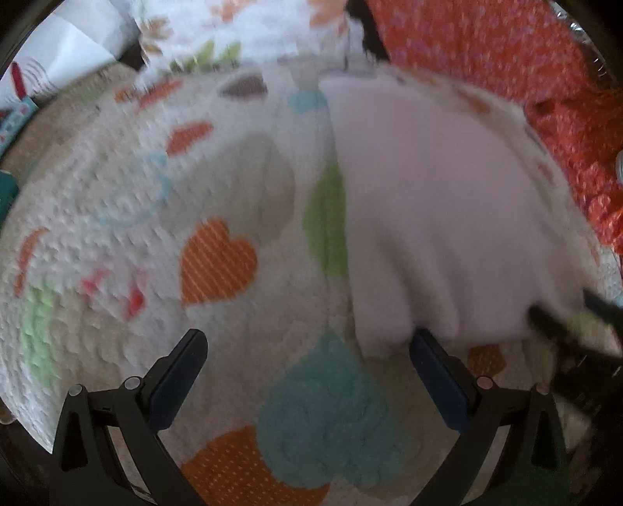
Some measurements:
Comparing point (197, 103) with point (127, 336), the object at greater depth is point (197, 103).
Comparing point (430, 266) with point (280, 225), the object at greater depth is point (280, 225).
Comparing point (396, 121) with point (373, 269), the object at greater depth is point (396, 121).
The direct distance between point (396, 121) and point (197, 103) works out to 0.252 metres.
